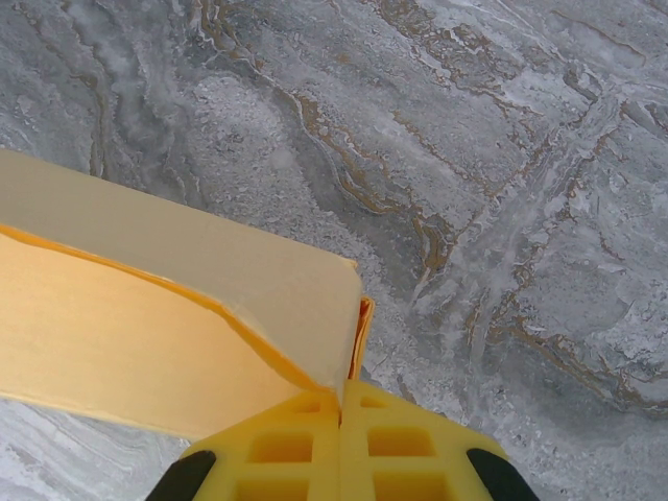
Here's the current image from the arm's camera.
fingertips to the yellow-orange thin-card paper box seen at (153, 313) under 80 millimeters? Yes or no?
Yes.
